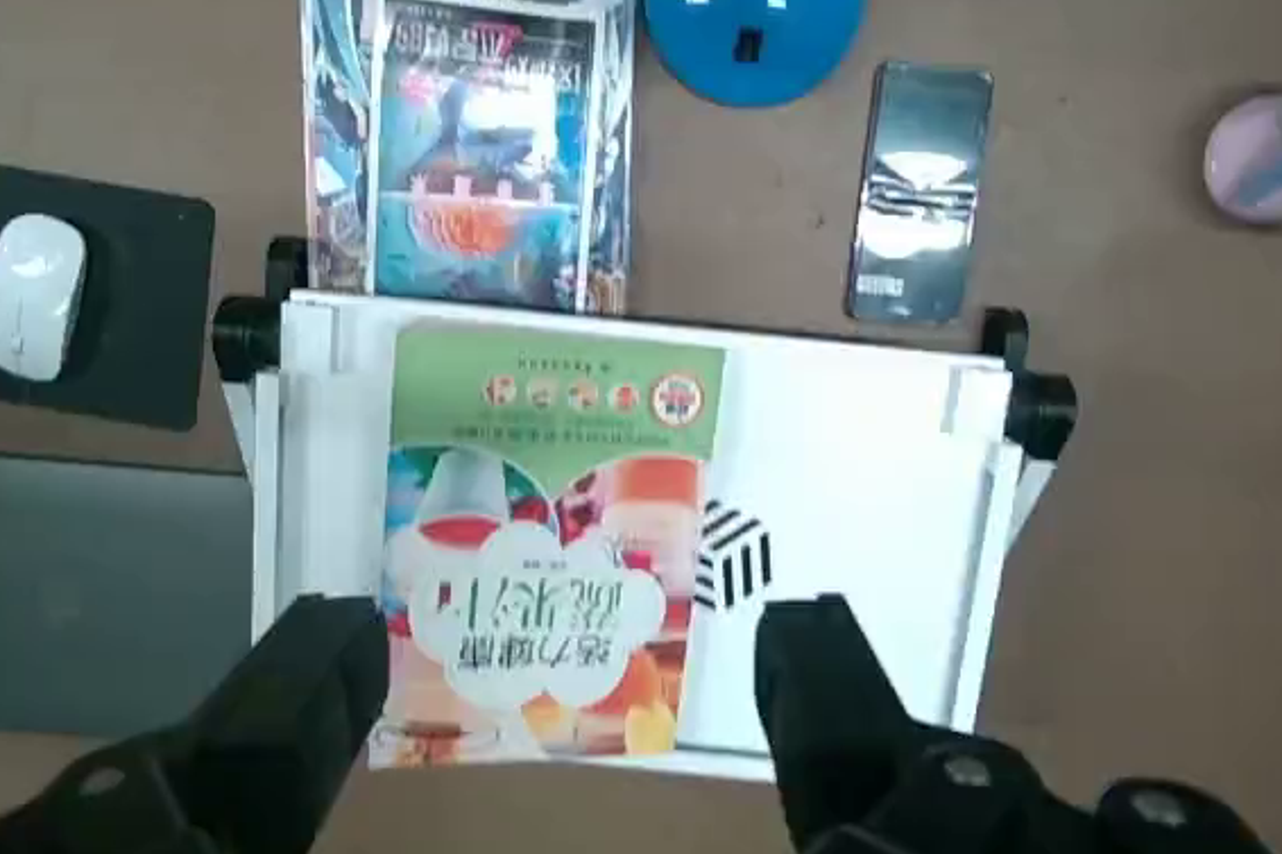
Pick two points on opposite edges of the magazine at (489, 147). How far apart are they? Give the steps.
Real size ≈ 13.9 cm
Edge pixels: (372, 140), (596, 154)
Apparent size = √((596 − 372)² + (154 − 140)²) = 224 px
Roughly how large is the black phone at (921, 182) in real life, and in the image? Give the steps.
Real size ≈ 16.4 cm
Edge pixels: (903, 319), (937, 66)
Apparent size = √((937 − 903)² + (319 − 66)²) = 255 px
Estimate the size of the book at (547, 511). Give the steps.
Real size ≈ 24.1 cm
Edge pixels: (529, 757), (561, 333)
Apparent size = √((561 − 529)² + (757 − 333)²) = 425 px
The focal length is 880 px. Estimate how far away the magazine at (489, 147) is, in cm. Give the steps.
Depth = focal length × real size / apparent size = 880 × 13.9 / 224 = 54.6 cm
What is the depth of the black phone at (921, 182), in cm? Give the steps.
Depth = focal length × real size / apparent size = 880 × 16.4 / 255 = 56.6 cm
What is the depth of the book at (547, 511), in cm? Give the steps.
Depth = focal length × real size / apparent size = 880 × 24.1 / 425 = 49.9 cm
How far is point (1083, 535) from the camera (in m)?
0.609
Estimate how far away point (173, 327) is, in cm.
60.2
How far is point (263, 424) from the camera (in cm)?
47.8
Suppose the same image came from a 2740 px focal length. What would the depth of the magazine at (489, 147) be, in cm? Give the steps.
Depth = focal length × real size / apparent size = 2740 × 13.9 / 224 = 170.0 cm
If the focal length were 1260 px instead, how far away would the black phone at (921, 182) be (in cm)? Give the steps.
Depth = focal length × real size / apparent size = 1260 × 16.4 / 255 = 81.0 cm
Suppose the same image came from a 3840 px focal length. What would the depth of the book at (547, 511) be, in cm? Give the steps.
Depth = focal length × real size / apparent size = 3840 × 24.1 / 425 = 217.8 cm
